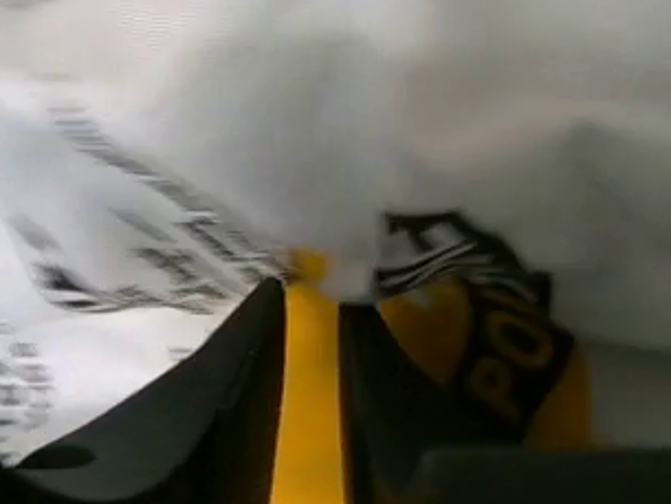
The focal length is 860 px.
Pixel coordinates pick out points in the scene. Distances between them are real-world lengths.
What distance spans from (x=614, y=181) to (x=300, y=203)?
0.047 m

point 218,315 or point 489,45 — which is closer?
point 489,45

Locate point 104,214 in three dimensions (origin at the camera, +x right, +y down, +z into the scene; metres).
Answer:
(-0.040, -0.007, 0.150)

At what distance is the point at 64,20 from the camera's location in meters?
0.135

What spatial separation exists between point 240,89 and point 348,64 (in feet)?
0.058

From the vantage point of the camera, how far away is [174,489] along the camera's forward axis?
0.211 feet

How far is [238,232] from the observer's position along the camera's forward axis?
0.141 meters

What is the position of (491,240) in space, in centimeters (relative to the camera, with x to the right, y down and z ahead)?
(2.2, -0.2, 12.3)

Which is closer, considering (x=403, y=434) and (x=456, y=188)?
(x=403, y=434)

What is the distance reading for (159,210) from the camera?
145mm

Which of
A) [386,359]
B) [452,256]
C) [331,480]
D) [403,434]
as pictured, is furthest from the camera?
[331,480]

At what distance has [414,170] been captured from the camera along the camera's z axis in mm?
122

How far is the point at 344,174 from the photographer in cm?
12.8

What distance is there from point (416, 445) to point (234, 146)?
0.220 ft

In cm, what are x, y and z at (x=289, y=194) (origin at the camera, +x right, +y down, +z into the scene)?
(-0.7, -0.9, 13.4)

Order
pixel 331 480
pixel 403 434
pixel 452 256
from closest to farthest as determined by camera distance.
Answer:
pixel 403 434
pixel 452 256
pixel 331 480

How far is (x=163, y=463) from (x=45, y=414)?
11.1 centimetres

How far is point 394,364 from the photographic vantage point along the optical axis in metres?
0.104

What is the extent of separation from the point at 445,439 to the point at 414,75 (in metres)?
0.054

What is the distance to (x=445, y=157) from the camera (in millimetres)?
120

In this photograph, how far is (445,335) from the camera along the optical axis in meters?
0.131

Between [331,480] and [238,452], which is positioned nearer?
[238,452]

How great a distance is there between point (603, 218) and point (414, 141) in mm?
28
